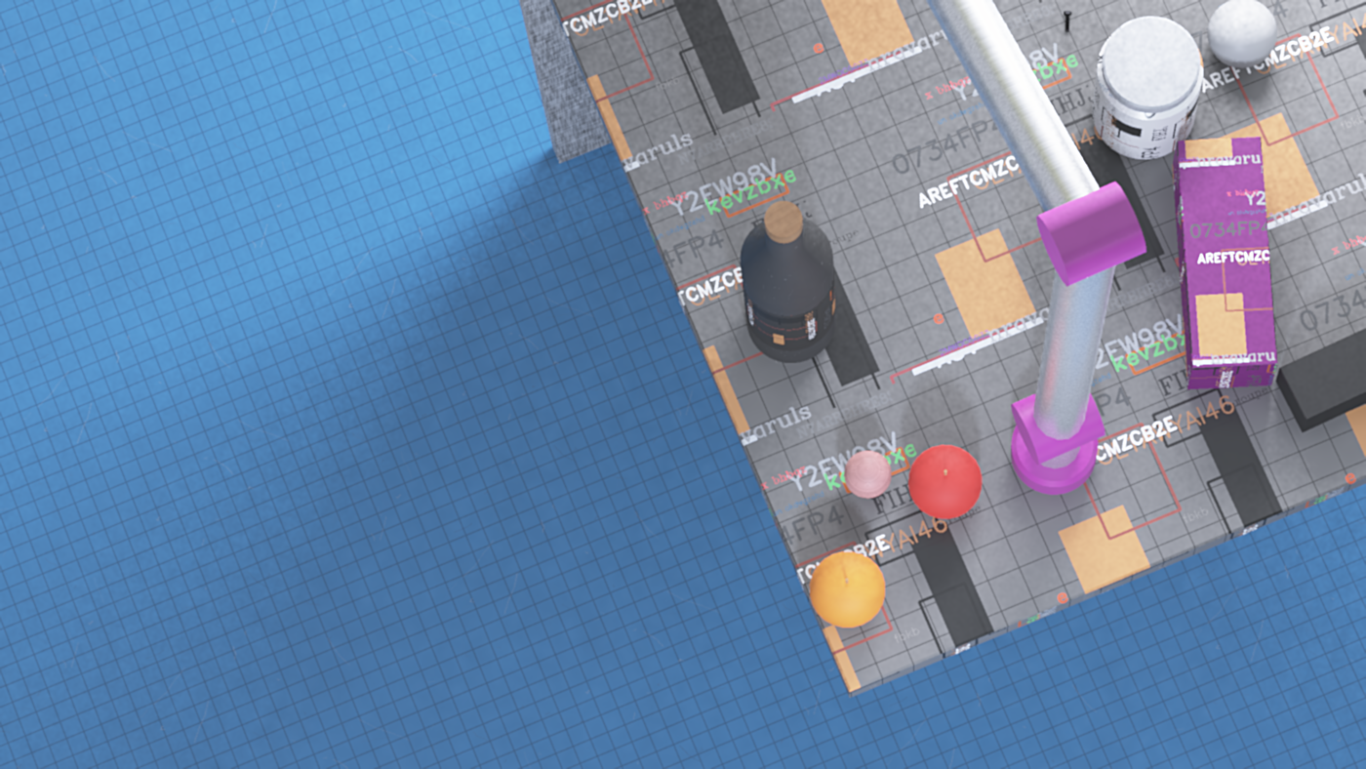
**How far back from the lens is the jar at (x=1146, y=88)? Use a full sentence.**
From the lens, the jar at (x=1146, y=88) is about 13.3 feet away.

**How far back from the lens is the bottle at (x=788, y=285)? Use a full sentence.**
From the lens, the bottle at (x=788, y=285) is about 13.0 feet away.

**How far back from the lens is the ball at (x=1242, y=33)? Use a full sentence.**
From the lens, the ball at (x=1242, y=33) is about 13.6 feet away.

